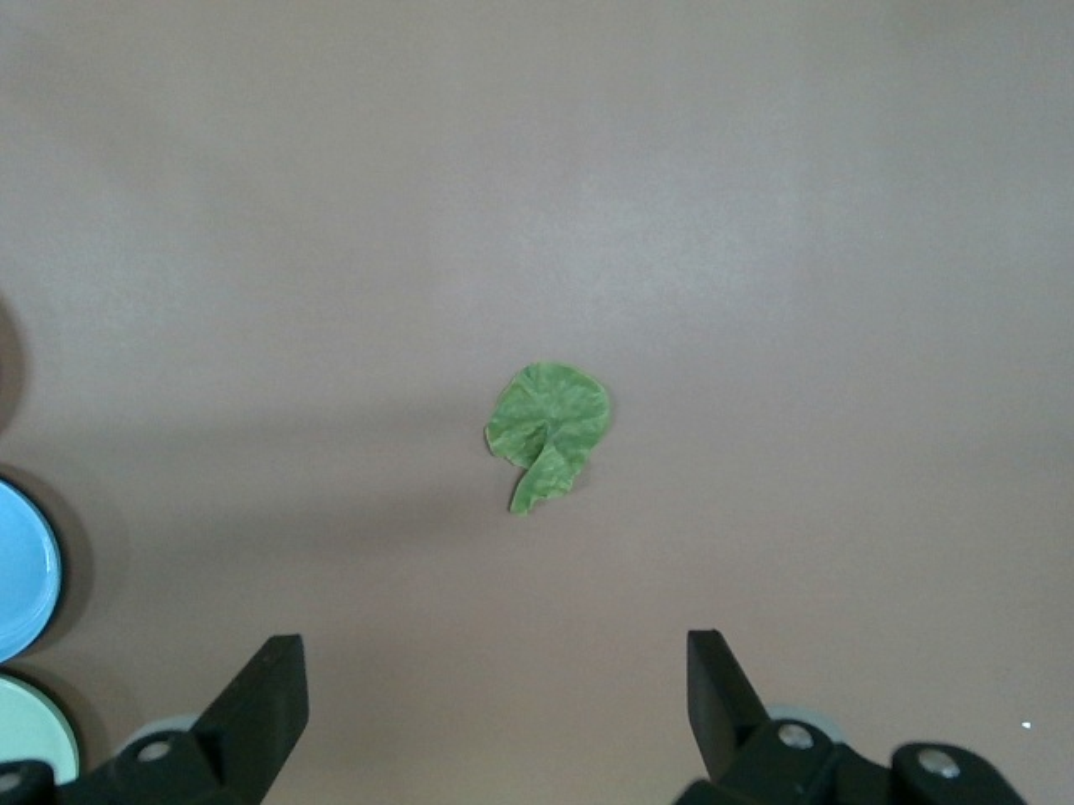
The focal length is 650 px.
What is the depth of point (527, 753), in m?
0.65
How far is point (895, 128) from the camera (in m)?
0.57
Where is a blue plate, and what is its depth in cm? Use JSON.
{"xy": [27, 540], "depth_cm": 60.6}
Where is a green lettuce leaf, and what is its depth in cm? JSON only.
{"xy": [554, 411], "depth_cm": 60.3}
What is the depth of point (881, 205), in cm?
58.1
